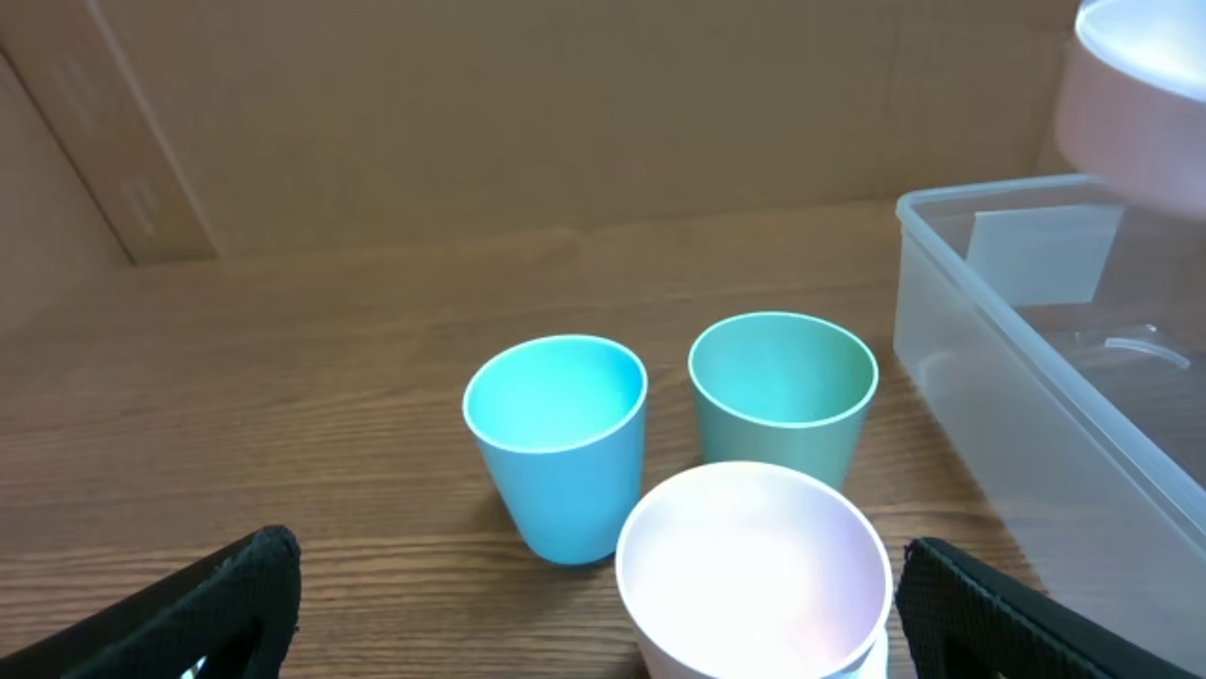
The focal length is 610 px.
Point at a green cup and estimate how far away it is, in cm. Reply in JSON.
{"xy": [784, 370], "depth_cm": 29.3}
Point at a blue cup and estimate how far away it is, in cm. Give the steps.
Pixel: (554, 395)
Edges: (555, 336), (555, 561)
Span in pixels = 561 - 336 = 225 px
Physical span ≈ 10.0 cm
Depth = focal length * physical span / span in pixels = 610 * 10.0 / 225 = 27.1 cm
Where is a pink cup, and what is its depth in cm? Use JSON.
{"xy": [750, 557], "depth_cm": 21.9}
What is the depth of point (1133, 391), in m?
0.33
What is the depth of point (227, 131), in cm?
55.4
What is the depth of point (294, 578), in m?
0.09
